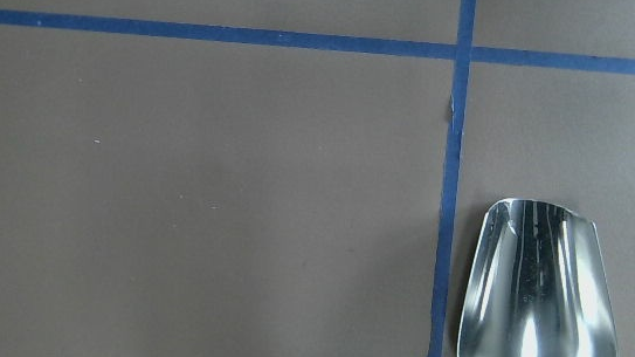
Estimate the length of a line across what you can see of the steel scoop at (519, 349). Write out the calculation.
Real span ≈ 9.8 cm
Edge pixels: (457, 349), (616, 349)
Apparent span = 616 − 457 = 159 px
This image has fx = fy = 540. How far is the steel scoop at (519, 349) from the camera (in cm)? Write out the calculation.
Depth = focal length × real span ÷ apparent span = 540 × 9.8 ÷ 159 = 33.3 cm
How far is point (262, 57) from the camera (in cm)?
36.2
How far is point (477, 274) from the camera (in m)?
0.352
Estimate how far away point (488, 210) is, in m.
0.360
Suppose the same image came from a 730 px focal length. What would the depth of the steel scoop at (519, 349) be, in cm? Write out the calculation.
Depth = focal length × real span ÷ apparent span = 730 × 9.8 ÷ 159 = 45.0 cm
